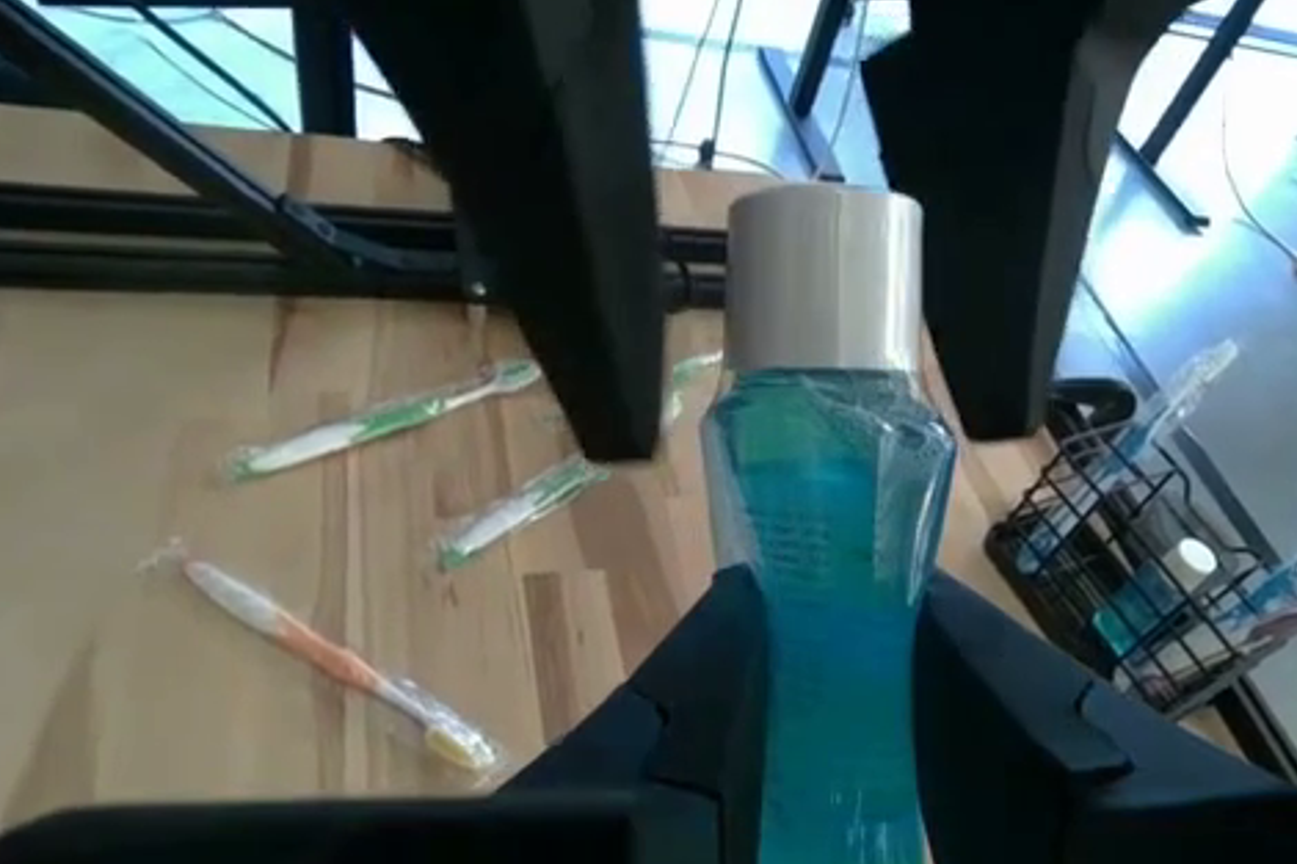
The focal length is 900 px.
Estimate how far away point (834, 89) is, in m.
2.986
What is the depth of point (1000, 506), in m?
0.624
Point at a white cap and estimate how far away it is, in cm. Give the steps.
Pixel: (820, 266)
Edges: (729, 278), (917, 278)
Apparent span = 917 - 729 = 188 px
Real span ≈ 2.1 cm
Distance from the camera = focal length · real span / apparent span = 900 · 2.1 / 188 = 10.1 cm
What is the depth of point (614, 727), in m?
0.067
